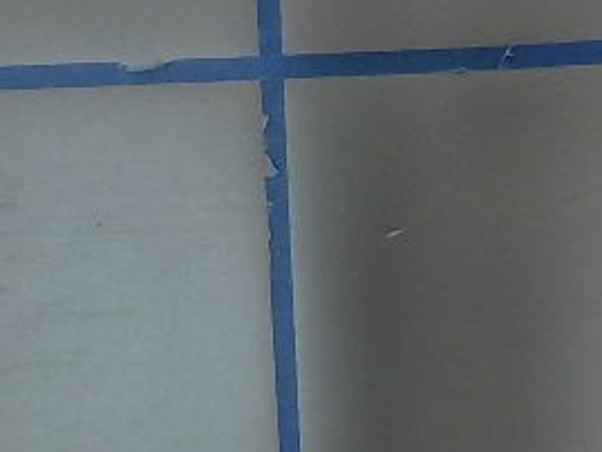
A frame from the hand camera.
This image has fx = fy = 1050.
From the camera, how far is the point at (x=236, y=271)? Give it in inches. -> I'd say 18.1 in.
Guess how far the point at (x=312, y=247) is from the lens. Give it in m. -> That's 0.458 m.
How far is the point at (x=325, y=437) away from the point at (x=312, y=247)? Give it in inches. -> roughly 3.5 in
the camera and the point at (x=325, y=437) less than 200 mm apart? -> No
